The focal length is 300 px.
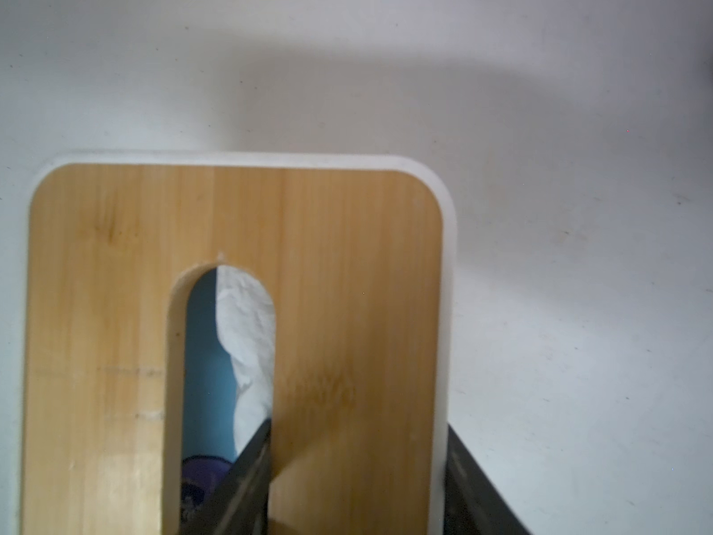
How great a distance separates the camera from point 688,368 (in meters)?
0.16

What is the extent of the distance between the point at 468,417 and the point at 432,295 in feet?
0.42

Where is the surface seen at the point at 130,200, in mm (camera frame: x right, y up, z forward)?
(-62, 17, 80)

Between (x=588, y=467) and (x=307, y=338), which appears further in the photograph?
(x=588, y=467)

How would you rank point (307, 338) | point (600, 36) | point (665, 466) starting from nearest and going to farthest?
point (307, 338) < point (600, 36) < point (665, 466)

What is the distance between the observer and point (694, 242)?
150 millimetres

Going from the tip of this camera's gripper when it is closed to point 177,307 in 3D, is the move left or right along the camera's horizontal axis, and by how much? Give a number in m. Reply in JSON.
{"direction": "left", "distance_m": 0.048}

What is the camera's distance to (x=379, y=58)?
5.87 inches

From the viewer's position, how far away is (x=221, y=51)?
154 millimetres

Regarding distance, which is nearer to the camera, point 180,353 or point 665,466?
point 180,353

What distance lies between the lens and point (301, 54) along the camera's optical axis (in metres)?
0.15

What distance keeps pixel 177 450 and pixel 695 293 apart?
0.23 metres

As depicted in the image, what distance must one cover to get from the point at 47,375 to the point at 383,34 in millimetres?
180

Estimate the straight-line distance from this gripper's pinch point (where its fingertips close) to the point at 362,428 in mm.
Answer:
26

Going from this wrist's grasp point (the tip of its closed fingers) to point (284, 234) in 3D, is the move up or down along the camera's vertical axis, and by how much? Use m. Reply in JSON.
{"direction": "up", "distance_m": 0.058}

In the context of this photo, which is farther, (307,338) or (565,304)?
(565,304)

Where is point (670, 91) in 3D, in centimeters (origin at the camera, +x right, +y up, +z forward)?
(14.5, 7.6, 14.2)

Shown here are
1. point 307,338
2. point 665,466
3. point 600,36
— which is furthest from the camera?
point 665,466

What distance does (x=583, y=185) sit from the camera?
15.0cm

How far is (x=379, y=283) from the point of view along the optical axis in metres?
0.07

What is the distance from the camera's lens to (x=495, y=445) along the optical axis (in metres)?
0.17

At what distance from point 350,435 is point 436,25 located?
16.8 cm

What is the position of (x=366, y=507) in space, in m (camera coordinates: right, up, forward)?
(0.002, -0.055, 0.074)

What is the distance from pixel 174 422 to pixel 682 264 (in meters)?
0.23

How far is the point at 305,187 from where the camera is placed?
3.03 inches

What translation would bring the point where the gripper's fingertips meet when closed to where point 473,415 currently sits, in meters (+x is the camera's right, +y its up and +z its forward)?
(0.067, -0.027, 0.075)

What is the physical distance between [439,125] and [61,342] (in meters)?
0.17
